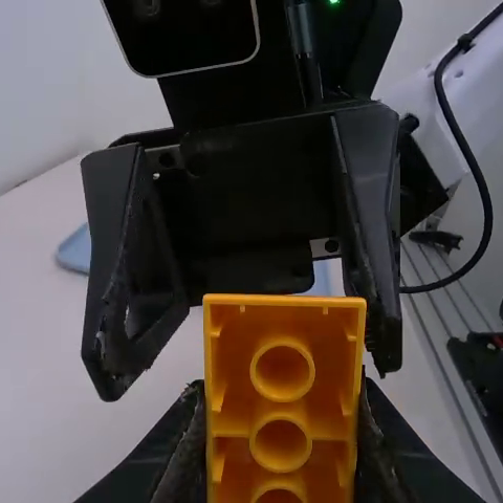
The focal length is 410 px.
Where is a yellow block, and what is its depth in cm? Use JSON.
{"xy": [285, 403], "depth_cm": 8.5}
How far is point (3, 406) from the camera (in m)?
0.337
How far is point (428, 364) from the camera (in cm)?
54.5
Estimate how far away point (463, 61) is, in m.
0.236
